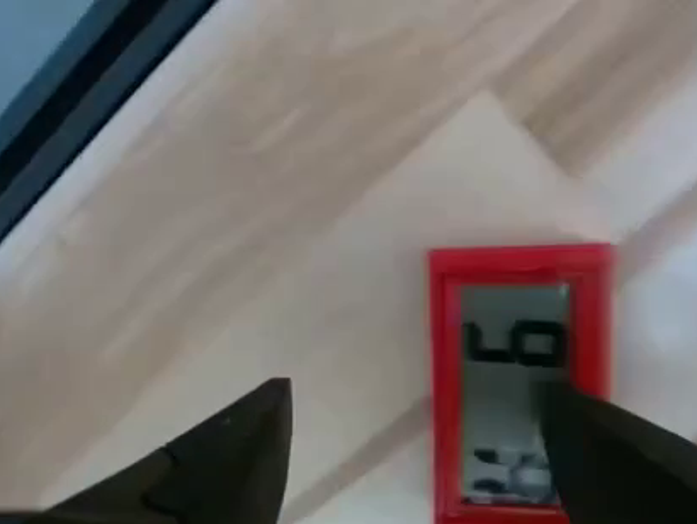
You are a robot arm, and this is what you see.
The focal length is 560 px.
> Does the gripper's pointing line pass within 14mm of the small display? Answer yes or no.
no
> Horizontally in the frame, is the hand to the right or left of the red rectangle?
left
